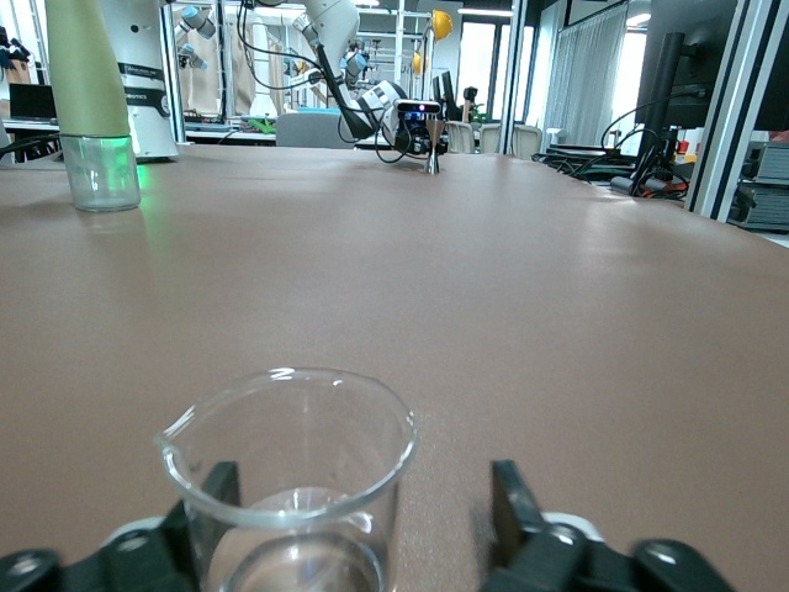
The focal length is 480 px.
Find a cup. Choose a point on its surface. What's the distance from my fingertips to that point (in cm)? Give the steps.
Where the fingertips would meet: at (365, 471), depth ≈ 16.4 cm
Cup: at (318, 440), depth ≈ 17.5 cm
Ahead = object depth − fingertip depth = 17.5 − 16.4 = 1.1 cm
Right of the fingertips ≈ -1.8 cm
Down from the fingertips ≈ -0.7 cm
Straight-line distance = √(ahead² + right² + down²) = √(1.1² + (-1.8)² + (-0.7)²) = 2.2 cm
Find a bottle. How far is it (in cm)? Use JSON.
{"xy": [89, 93], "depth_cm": 51.3}
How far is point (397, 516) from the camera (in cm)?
15.1
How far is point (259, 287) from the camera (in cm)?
33.9
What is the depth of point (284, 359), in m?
0.24
